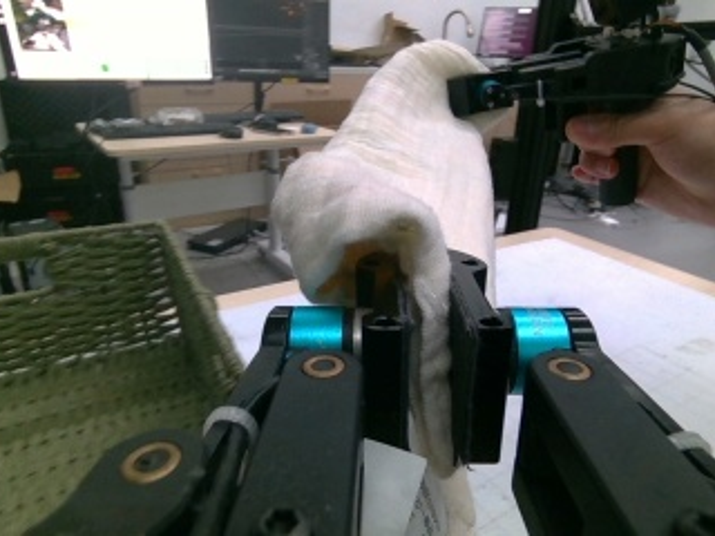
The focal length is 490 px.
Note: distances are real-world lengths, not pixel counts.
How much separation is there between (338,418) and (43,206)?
9.592 feet

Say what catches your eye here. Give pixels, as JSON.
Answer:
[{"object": "towel", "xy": [398, 190]}]

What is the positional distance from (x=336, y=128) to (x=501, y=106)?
8.487 ft

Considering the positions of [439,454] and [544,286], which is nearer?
[439,454]

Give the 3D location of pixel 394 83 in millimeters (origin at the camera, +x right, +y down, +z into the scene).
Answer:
(22, -108, 284)

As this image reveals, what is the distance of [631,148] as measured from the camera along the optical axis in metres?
0.32

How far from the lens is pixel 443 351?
9.5 cm

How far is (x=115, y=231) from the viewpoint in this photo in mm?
396

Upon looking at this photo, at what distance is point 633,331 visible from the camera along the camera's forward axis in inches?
19.71

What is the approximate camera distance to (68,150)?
7.989 ft

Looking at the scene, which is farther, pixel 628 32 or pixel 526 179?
pixel 526 179

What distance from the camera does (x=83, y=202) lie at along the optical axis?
8.347 feet

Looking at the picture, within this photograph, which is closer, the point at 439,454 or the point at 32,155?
the point at 439,454

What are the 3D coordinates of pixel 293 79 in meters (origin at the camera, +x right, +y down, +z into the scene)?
(-0.250, -0.745, 1.916)

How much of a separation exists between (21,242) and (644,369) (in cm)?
53.1

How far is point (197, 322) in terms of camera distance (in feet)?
1.06

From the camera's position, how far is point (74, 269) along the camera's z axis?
0.39 m

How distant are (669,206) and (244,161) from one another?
7.584 ft
